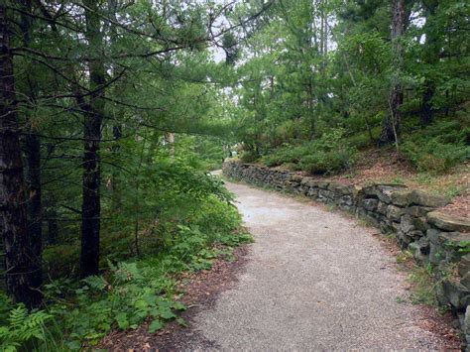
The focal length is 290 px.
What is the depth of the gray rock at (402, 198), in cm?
491.0
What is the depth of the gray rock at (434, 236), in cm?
368.8
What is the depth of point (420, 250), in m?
3.96
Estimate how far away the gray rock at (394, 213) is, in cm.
505.9
